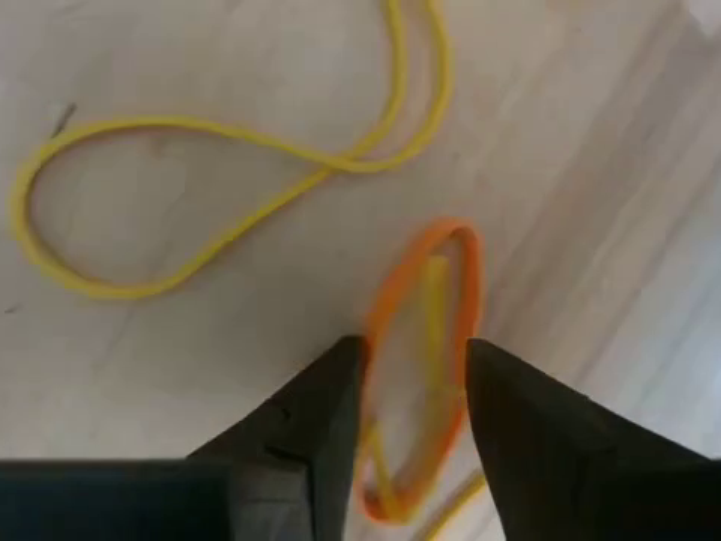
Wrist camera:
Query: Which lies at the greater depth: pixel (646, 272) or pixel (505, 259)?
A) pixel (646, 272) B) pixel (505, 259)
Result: A)
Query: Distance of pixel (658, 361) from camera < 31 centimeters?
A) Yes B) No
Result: A)
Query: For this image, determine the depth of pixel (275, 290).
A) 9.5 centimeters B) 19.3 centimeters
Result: A)
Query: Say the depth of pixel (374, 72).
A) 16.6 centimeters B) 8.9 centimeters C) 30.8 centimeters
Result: B)
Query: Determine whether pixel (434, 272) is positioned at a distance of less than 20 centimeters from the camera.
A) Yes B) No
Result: A)
